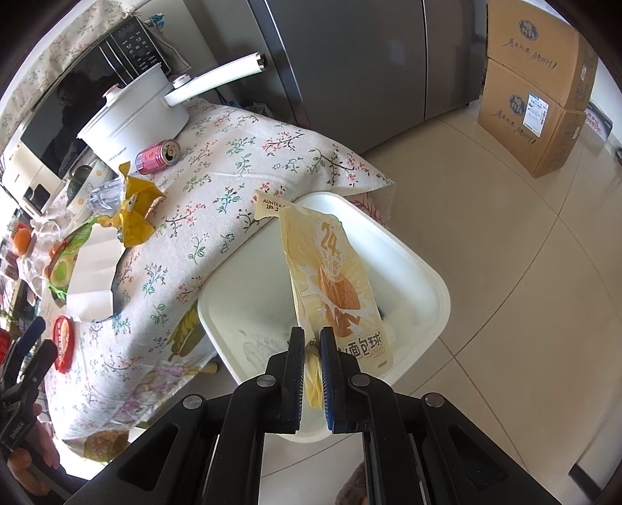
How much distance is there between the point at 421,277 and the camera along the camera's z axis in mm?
227

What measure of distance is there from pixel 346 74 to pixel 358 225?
1.222 ft

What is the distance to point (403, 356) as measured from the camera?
202 mm

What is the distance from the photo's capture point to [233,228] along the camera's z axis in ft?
0.771

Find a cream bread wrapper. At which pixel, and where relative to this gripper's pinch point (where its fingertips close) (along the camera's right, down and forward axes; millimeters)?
[334, 280], offset (12, -32, 14)

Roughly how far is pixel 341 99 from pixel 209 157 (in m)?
0.316

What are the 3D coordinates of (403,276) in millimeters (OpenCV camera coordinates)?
(105, 3, 263)

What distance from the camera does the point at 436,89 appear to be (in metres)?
0.502

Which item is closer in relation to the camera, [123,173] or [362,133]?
[123,173]

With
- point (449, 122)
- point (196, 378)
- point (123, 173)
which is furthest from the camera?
point (449, 122)

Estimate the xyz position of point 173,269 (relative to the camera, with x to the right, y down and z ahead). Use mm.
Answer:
(-153, -5, 232)

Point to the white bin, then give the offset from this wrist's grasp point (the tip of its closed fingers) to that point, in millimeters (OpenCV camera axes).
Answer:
[435, 280], offset (119, -30, 84)

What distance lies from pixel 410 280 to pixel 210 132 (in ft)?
1.335

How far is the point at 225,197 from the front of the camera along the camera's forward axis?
0.255 metres

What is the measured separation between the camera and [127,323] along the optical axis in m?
0.224

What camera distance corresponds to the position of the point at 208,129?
1.184 feet

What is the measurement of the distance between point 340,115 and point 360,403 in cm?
55.1

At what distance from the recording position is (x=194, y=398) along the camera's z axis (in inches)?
2.61

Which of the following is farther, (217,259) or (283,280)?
(283,280)
